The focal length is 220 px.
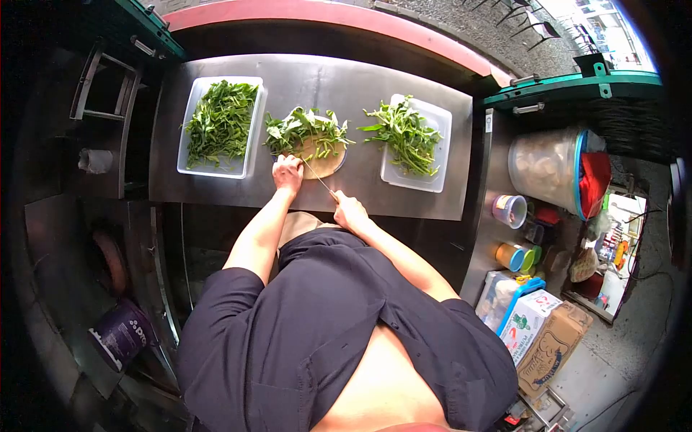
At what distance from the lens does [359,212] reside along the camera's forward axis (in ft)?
2.040

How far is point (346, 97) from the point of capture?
70.5cm

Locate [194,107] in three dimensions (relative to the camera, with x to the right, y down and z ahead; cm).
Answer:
(-55.2, -38.5, 58.1)

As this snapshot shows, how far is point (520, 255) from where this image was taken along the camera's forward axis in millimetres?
868

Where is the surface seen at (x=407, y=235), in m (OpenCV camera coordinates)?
(0.463, 0.154, 1.682)

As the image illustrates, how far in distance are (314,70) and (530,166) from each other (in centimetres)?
99.1

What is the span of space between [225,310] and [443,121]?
929mm

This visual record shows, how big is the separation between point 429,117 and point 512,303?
2.946ft

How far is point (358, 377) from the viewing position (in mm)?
163

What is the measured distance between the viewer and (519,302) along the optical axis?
2.330ft

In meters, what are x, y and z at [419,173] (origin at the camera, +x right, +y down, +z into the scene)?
(0.275, -0.160, 0.815)

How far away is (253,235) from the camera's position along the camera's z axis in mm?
415

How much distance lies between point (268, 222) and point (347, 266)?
0.211m

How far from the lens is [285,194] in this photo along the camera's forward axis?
60.6 cm

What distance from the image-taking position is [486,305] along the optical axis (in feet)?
3.058

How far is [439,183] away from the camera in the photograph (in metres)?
0.841

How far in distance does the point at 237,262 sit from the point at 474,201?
1003mm

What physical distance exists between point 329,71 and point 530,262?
1470 millimetres
